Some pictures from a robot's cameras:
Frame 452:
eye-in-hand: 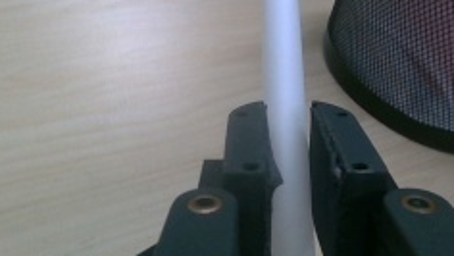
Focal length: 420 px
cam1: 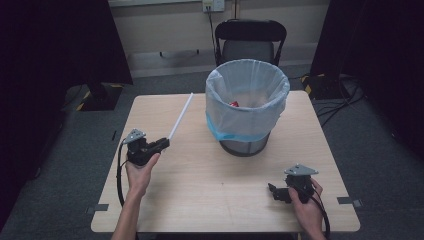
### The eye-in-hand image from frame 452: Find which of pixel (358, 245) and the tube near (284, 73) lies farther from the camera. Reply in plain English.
The farther one is the tube near (284, 73).

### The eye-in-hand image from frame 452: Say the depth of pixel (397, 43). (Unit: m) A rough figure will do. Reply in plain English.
About 0.27 m.

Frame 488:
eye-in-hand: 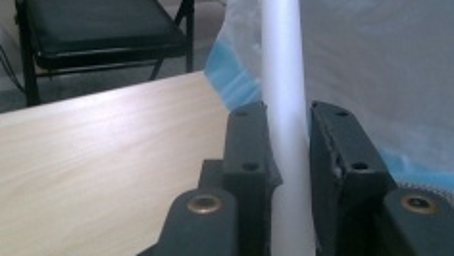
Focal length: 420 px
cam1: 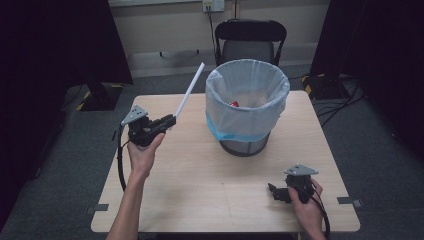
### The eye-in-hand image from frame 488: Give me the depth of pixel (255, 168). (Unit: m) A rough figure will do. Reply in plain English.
The camera is 0.08 m from pixel (255, 168).

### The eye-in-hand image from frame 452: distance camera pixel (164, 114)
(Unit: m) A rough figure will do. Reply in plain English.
0.26 m or so.

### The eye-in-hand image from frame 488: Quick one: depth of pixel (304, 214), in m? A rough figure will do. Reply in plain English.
Pixel (304, 214) sits about 0.10 m away.

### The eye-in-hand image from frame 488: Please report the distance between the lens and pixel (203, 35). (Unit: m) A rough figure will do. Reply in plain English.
Pixel (203, 35) sits about 1.78 m away.

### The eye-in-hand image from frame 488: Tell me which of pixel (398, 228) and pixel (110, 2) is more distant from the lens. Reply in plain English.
Pixel (110, 2) is deeper.

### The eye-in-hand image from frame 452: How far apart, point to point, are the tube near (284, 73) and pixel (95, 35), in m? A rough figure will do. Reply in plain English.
Close to 0.22 m.

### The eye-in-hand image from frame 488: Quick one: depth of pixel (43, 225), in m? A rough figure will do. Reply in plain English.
Approximately 0.33 m.

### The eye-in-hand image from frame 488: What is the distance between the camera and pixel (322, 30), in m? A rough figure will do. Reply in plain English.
Somewhere near 0.21 m.

